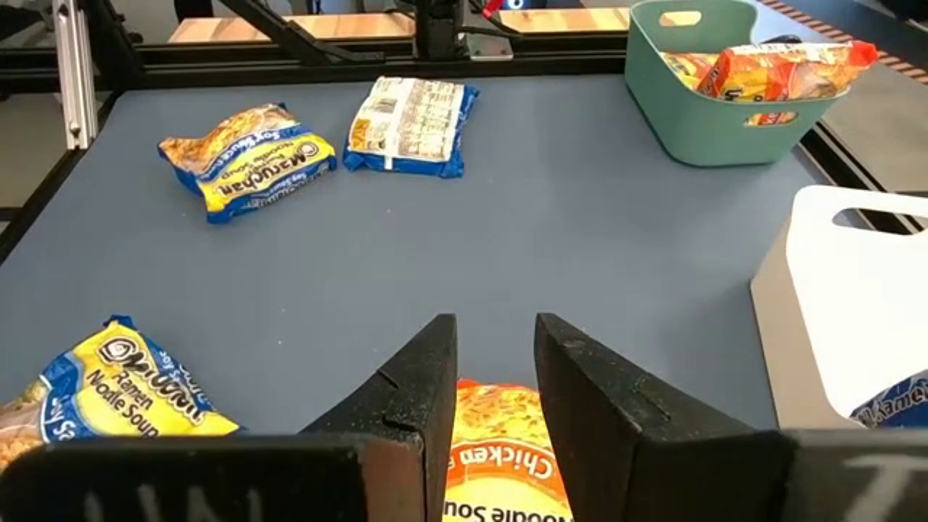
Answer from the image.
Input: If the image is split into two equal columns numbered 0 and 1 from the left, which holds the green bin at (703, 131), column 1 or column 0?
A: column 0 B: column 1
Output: B
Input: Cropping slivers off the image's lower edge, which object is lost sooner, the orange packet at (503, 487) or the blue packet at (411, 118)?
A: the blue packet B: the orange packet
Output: B
